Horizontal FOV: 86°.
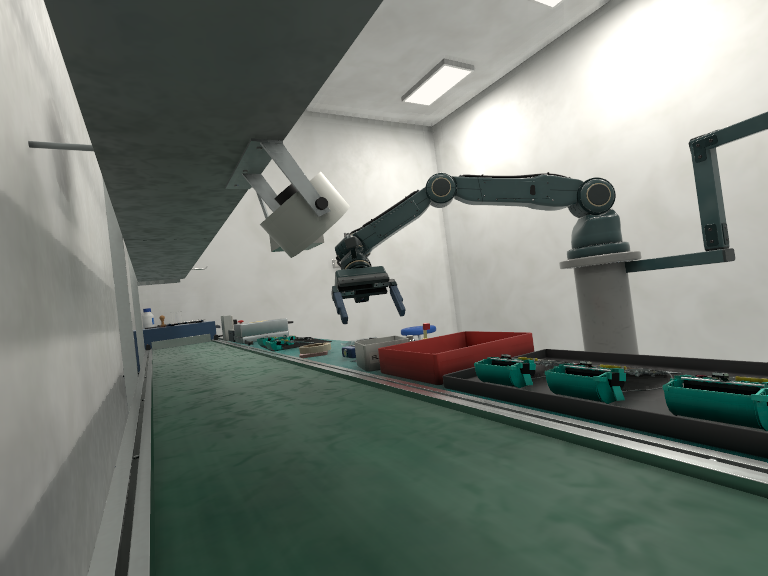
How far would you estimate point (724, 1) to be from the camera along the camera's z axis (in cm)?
226.5

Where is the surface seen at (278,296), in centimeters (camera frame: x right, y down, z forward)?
(-92.2, 7.4, 356.9)

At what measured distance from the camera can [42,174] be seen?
2.679 feet

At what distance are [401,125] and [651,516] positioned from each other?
4536mm

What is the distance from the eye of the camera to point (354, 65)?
3189mm

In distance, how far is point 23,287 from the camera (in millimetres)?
609

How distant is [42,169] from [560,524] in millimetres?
1052

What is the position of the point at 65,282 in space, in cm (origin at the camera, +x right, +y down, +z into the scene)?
(-72.2, -1.2, 92.6)

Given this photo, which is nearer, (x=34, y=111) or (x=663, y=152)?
(x=34, y=111)

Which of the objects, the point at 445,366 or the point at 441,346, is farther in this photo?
the point at 441,346

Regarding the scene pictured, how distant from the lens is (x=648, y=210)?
2.71 m

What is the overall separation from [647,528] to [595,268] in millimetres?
839

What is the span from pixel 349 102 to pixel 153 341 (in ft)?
8.78

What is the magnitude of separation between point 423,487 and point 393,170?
4.21 metres

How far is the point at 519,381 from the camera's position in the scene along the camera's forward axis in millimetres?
495

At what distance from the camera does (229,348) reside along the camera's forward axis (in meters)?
1.71

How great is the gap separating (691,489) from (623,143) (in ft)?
10.33

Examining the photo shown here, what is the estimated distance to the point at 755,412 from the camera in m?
0.29

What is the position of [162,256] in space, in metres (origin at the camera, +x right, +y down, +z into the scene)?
(-0.785, -0.112, 1.447)

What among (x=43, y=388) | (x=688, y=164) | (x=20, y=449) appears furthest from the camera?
(x=688, y=164)

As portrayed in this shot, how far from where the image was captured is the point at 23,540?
0.50 m

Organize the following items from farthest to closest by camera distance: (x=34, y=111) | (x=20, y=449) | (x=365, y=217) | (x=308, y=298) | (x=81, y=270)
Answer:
(x=365, y=217), (x=308, y=298), (x=81, y=270), (x=34, y=111), (x=20, y=449)
